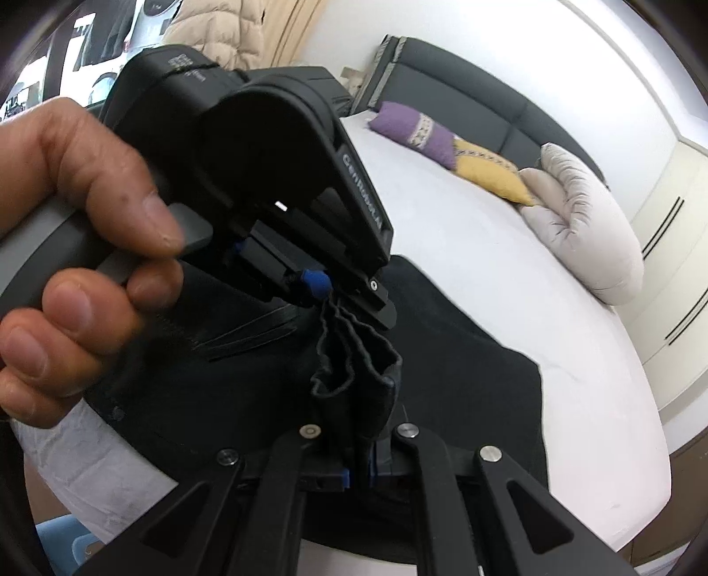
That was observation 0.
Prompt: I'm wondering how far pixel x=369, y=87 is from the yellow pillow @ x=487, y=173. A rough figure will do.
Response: About 137 cm.

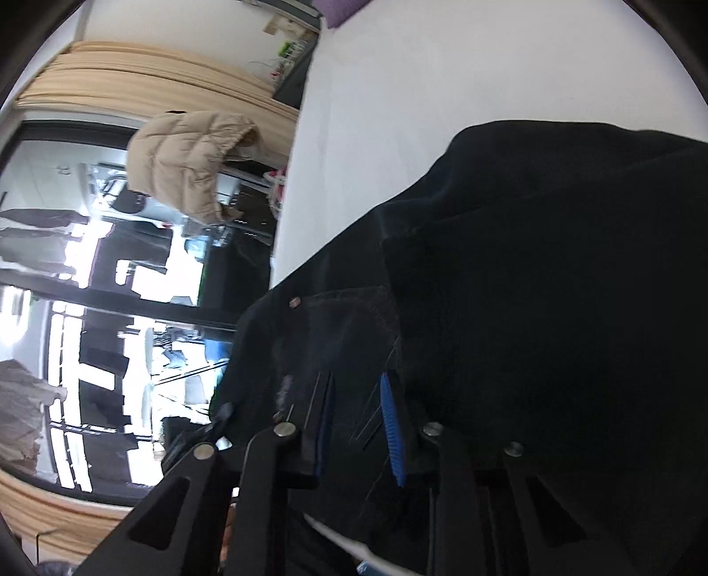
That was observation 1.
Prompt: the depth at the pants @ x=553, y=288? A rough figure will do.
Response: About 10 cm.

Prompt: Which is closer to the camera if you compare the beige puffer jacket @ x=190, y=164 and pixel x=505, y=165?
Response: Pixel x=505, y=165.

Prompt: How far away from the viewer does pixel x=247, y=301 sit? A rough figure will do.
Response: About 158 cm.

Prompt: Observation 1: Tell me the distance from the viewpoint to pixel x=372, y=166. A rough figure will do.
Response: About 28 cm.

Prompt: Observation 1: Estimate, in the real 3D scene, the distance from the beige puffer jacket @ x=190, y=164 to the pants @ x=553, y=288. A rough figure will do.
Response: About 138 cm.

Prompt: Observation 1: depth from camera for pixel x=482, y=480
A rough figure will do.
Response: About 6 cm.

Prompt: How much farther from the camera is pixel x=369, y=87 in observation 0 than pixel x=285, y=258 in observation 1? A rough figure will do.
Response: 122 cm.

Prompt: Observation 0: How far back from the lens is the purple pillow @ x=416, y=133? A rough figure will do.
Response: About 99 cm.

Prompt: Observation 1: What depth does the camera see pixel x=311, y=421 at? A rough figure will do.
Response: About 9 cm.

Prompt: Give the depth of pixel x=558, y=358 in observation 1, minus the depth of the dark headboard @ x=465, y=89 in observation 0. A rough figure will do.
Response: -138 cm.

